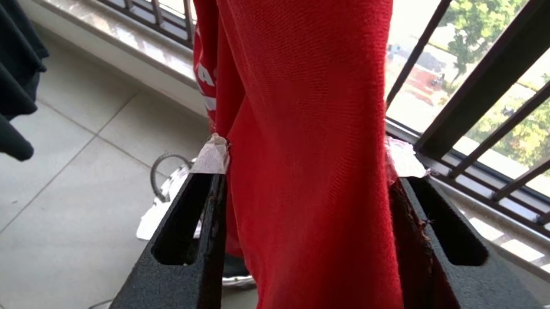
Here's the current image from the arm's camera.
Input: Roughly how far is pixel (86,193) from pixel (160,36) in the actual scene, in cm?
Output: My estimate is 59.1 cm.
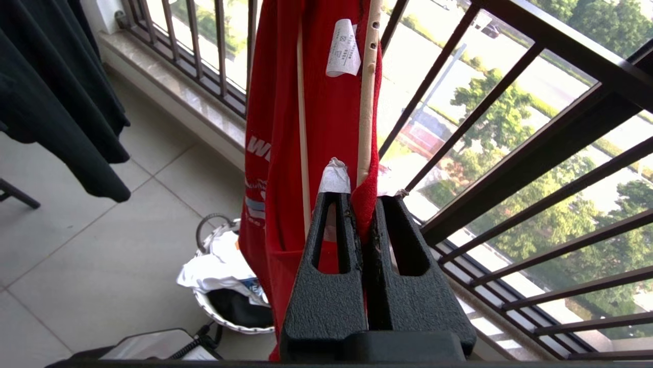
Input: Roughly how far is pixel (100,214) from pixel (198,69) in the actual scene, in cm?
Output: My estimate is 69.2 cm.
